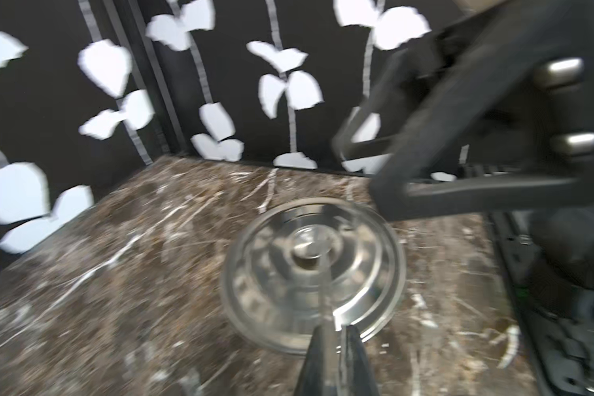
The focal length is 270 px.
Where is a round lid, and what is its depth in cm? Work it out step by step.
Position in the image: (271, 277)
Endpoints: (221, 293), (403, 254)
Size in pixels = √((403 − 221)² + (293 − 254)²) = 186 px
Real size ≈ 25.6 cm
Depth = focal length × real size / size in pixels = 270 × 25.6 / 186 = 37.2 cm
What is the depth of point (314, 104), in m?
0.592
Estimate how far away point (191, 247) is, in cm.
41.6
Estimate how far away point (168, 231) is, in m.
0.444
